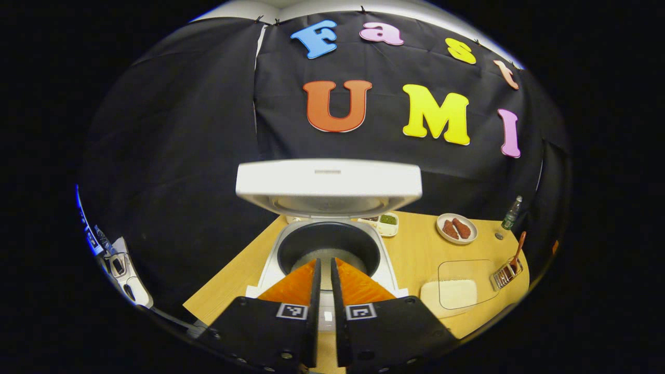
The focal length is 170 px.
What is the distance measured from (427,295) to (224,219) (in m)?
0.873

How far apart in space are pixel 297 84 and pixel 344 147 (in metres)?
0.406

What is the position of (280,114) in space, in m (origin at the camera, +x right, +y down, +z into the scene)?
(-0.242, -0.401, 0.660)

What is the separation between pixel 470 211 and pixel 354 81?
3.033 feet

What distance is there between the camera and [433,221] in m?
0.610

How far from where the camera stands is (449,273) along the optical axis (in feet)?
1.165

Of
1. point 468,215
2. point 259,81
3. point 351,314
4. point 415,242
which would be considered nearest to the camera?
point 351,314

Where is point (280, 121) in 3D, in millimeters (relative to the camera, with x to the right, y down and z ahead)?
(-242, -366, 673)

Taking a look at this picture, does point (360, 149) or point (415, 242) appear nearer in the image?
point (415, 242)

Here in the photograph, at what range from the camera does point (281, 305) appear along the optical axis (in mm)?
67

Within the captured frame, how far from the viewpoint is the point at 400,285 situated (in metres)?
0.347

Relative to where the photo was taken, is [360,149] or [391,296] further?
[360,149]

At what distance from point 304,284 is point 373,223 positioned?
1.652 ft

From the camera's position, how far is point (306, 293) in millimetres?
88

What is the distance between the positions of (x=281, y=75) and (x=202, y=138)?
1.587 ft

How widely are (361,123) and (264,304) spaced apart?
0.702m

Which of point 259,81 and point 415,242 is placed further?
point 259,81

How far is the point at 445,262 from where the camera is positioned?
0.400m

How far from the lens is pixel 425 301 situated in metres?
0.277

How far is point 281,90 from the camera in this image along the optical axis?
605 millimetres

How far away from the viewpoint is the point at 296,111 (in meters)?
0.648

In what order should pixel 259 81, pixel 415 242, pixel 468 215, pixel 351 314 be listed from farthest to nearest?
pixel 468 215 → pixel 259 81 → pixel 415 242 → pixel 351 314

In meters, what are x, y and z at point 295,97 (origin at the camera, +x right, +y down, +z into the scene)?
(-0.171, -0.476, 0.621)
